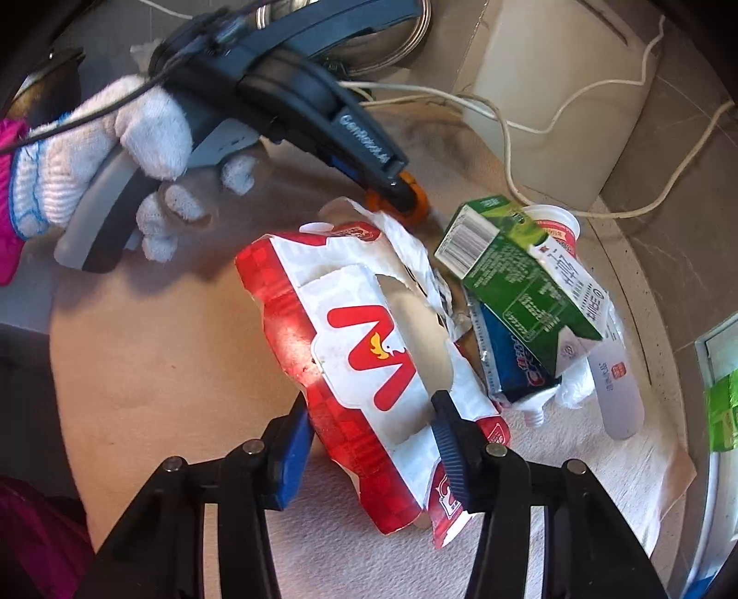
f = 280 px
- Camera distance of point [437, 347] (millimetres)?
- It's about 124 millimetres away.
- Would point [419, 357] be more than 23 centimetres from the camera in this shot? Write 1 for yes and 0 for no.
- 0
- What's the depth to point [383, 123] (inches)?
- The camera is 11.2 inches from point [383, 123].
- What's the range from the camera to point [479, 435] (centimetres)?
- Approximately 8.2 centimetres.
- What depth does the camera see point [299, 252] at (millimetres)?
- Close to 114 millimetres.
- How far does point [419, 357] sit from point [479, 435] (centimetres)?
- About 4.4 centimetres, straight-line.
